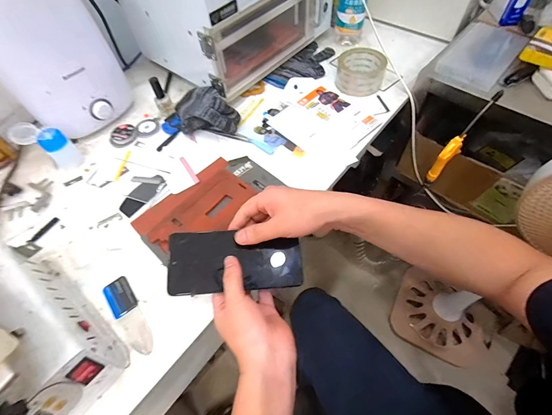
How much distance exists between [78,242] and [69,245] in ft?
0.048

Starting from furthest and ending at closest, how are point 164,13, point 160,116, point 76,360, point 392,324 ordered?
point 392,324, point 160,116, point 164,13, point 76,360

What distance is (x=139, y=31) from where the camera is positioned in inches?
24.50

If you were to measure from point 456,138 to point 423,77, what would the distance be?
0.460 ft

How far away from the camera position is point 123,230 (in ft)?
1.524

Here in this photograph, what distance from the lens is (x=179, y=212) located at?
45.9 centimetres

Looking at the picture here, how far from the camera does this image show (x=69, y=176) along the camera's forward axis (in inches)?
20.92

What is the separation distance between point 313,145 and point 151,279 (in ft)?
1.176

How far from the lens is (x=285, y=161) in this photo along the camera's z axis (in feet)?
1.726

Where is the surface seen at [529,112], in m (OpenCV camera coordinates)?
(0.440, -0.166, 0.495)

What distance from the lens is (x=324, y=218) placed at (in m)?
0.313

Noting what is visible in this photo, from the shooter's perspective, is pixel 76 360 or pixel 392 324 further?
pixel 392 324

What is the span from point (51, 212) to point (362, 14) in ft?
2.447

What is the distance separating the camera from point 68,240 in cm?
46.2

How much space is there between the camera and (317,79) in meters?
0.638

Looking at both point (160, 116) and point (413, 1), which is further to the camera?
point (413, 1)

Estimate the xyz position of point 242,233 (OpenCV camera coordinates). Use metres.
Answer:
(-0.040, 0.031, 0.341)

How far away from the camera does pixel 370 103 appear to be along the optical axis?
58.4 centimetres

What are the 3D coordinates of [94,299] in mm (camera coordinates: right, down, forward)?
(-259, 131, 406)

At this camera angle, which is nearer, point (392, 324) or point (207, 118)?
point (207, 118)

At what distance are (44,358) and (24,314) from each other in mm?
57

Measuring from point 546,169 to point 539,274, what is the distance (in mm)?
171

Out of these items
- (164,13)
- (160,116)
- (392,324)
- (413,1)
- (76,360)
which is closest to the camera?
(76,360)
